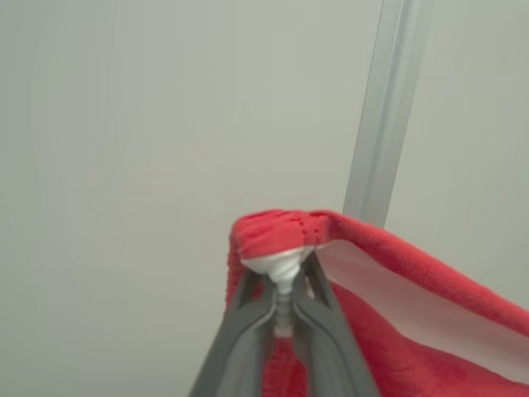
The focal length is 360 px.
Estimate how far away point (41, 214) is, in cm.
35.2
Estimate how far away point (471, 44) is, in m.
0.43
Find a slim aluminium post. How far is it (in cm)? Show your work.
Position in the image: (383, 98)
Opposite edges: (365, 95), (412, 105)
Size in pixels = √((412 − 365)² + (105 − 95)²) = 48 px
Actual size ≈ 5.9 cm
Depth = focal length × actual size ÷ size in pixels = 360 × 5.9 ÷ 48 = 44.2 cm
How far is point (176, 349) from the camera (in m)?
0.44
